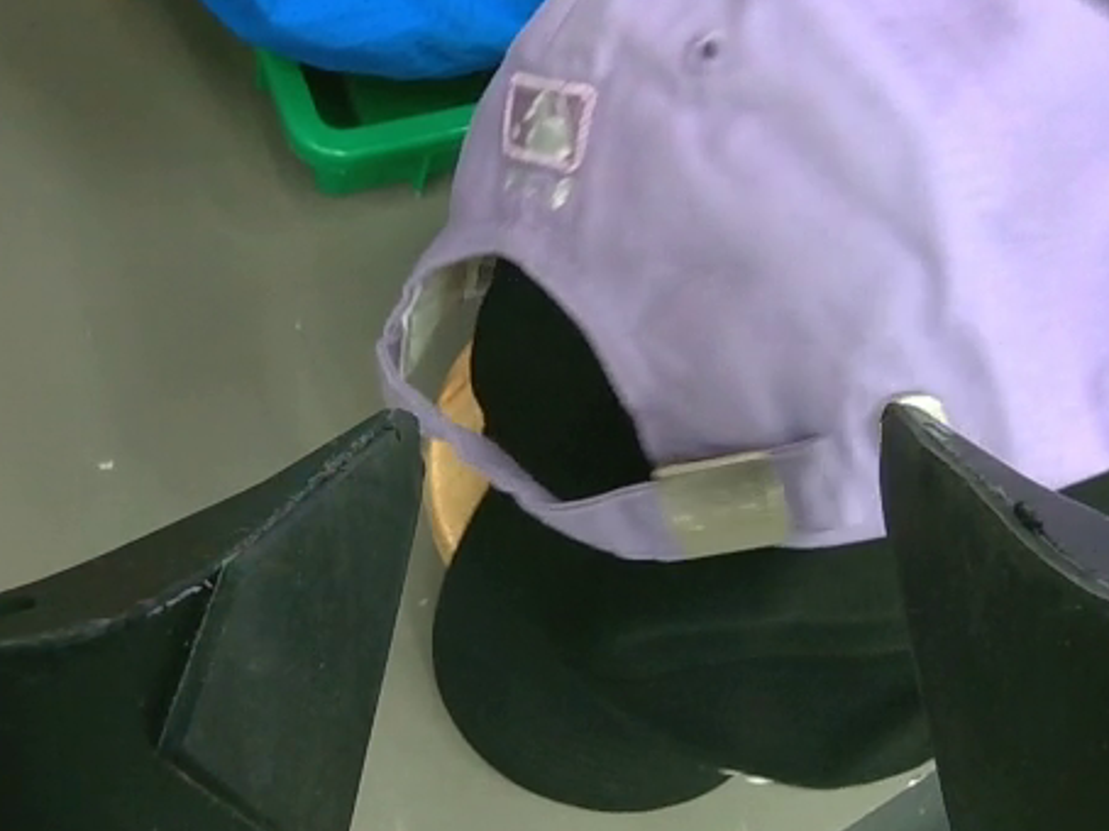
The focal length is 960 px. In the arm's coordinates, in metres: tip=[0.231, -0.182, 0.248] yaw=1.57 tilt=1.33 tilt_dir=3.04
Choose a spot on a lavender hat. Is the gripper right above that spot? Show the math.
Lavender hat: at (831, 152)
Where the gripper would land: (556, 505)
Error right in the image ≈ 0.028 m
Error up in the image ≈ 0.048 m
Image right, in the arm's axes = (cos(yaw), sin(yaw)) = (cos(1.57), sin(1.57)) = (0.001, 1.000)
Image up, in the arm's axes = (-sin(yaw), cos(yaw)) = (-1.000, 0.001)
Move = error right * image right + error up * image up = 0.028 * (0.001, 1.000) + 0.048 * (-1.000, 0.001) = (-0.048, 0.028) m
Goal = tip + move = (0.231, -0.182) + (-0.048, 0.028) = (0.183, -0.154) m
Distance to move = sqrt((-0.048)^2 + 0.028^2) = 0.056 m
Lined up (within 0.02 m)? 0.056 >= 0.02, so no
